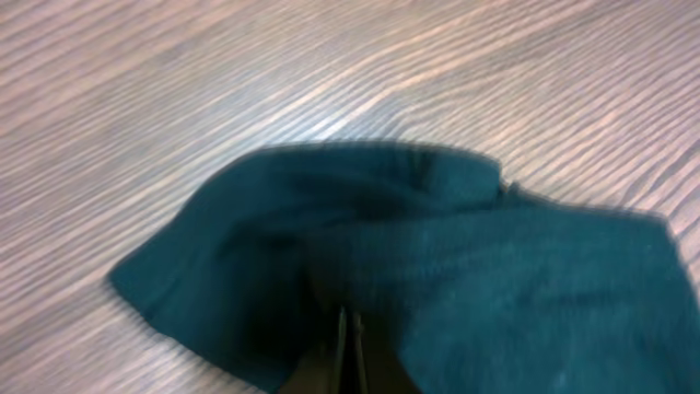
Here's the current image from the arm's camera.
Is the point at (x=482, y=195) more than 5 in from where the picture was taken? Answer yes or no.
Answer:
Yes
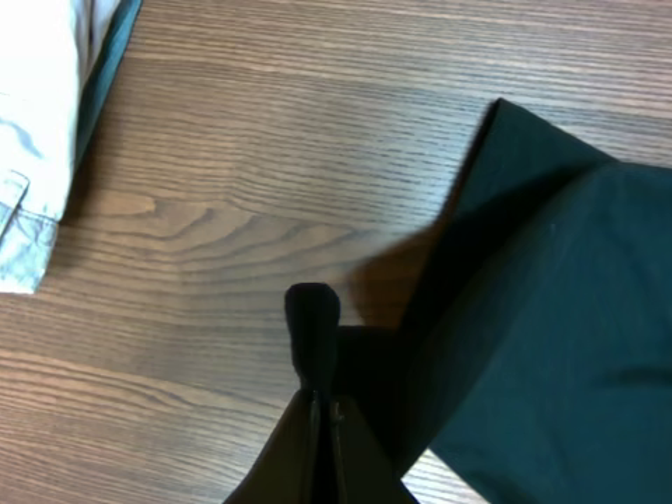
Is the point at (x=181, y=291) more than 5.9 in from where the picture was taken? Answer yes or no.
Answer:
Yes
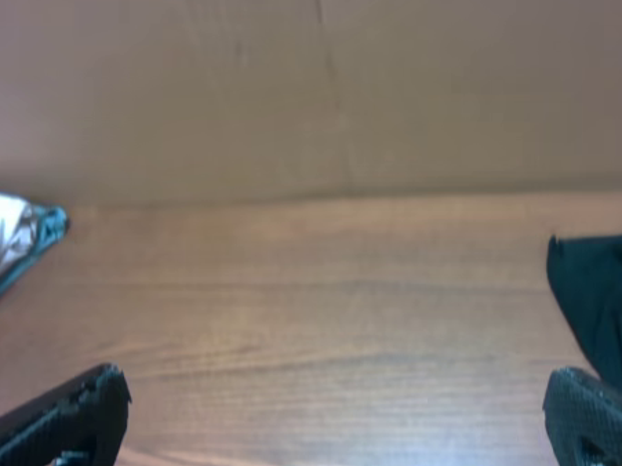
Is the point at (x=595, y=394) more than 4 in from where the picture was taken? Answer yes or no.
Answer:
No
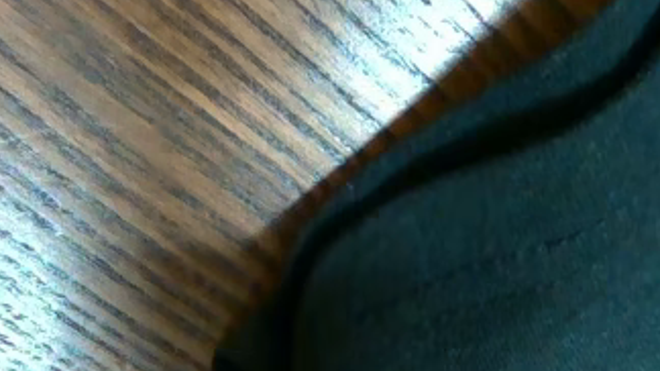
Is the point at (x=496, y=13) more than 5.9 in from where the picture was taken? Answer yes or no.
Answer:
No
